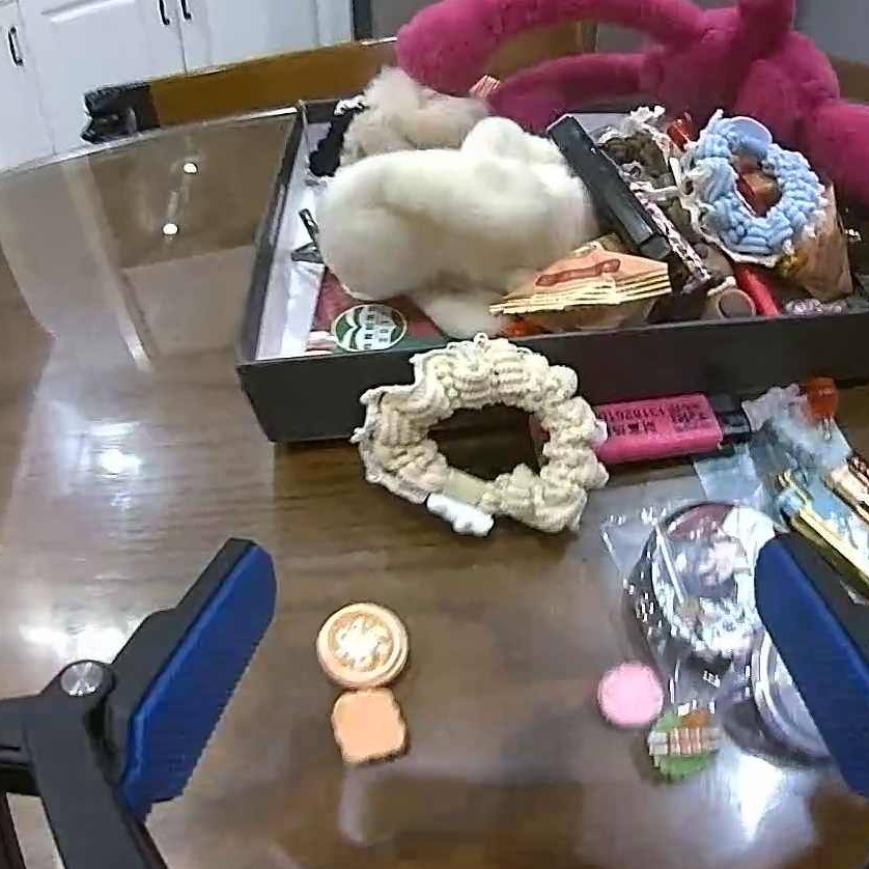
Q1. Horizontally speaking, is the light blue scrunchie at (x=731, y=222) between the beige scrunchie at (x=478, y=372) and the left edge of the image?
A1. no

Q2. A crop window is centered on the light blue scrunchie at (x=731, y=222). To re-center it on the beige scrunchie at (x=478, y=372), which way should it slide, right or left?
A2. left

